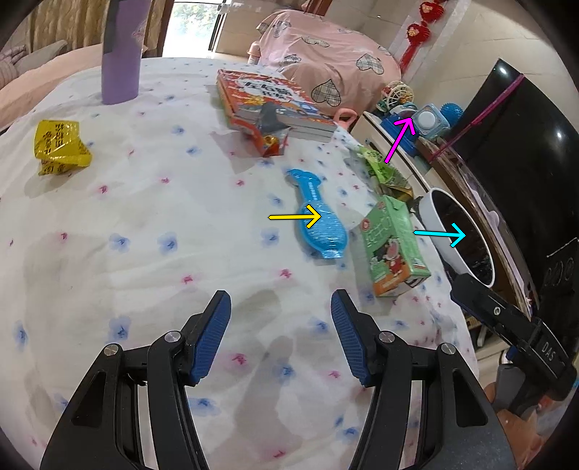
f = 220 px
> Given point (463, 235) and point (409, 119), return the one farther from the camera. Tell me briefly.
Looking at point (463, 235) and point (409, 119), the one further back is point (409, 119).
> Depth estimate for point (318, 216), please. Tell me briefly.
Point (318, 216) has a depth from the camera of 19.5 cm.
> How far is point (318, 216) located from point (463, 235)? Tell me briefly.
Measured point to point, point (318, 216) and point (463, 235) are 38.3 cm apart.
